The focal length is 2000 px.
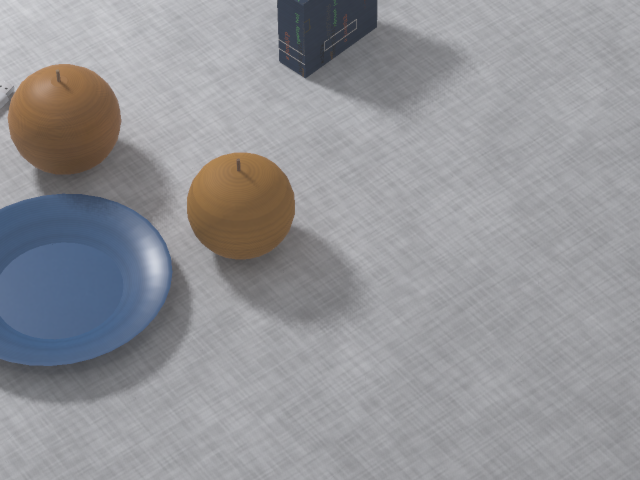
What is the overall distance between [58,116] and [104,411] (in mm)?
227

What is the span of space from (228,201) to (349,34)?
248 millimetres

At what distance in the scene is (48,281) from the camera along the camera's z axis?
1391mm

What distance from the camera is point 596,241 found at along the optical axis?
1416 millimetres

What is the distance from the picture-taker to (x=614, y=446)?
129.2 centimetres

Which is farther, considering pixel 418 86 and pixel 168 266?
pixel 418 86

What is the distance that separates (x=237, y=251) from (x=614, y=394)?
0.900 ft

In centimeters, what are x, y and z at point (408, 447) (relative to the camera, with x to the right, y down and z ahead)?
(5.7, 13.5, 129.4)

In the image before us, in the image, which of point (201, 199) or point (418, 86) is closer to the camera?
point (201, 199)

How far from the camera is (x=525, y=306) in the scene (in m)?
1.375

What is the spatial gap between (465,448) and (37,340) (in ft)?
0.983

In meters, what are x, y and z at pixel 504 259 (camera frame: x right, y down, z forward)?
(0.130, 0.014, 1.405)

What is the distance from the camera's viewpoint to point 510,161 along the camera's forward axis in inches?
57.95

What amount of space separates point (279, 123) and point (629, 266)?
289mm

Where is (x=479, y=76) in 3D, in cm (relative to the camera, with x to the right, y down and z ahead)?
(12.3, -12.6, 153.6)

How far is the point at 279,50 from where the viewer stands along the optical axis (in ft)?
5.051

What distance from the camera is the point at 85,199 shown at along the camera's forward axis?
1426 mm

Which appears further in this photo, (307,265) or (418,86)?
(418,86)

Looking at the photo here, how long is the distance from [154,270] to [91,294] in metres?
0.047

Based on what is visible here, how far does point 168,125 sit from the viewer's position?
1503 mm

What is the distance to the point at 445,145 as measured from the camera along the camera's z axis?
4.870 feet
